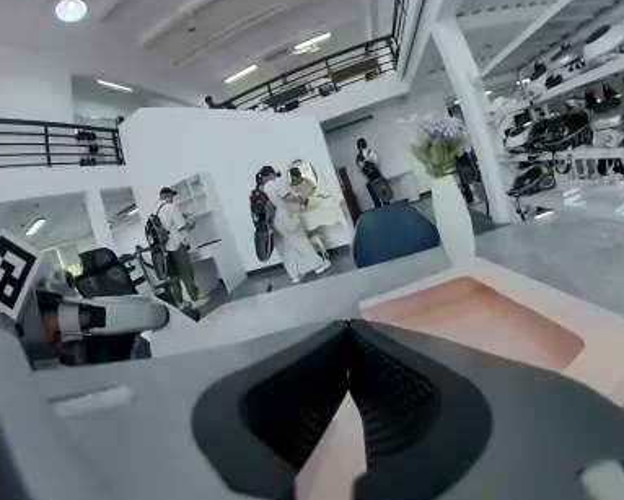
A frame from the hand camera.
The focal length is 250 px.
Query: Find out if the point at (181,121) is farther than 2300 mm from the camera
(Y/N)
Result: Y
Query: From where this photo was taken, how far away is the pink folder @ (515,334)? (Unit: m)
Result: 0.243 m
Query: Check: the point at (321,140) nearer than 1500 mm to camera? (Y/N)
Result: N
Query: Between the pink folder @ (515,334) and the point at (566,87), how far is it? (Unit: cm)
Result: 161.7 cm
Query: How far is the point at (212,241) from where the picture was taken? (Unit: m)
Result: 4.013 m
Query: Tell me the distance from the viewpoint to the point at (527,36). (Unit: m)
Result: 0.811 m
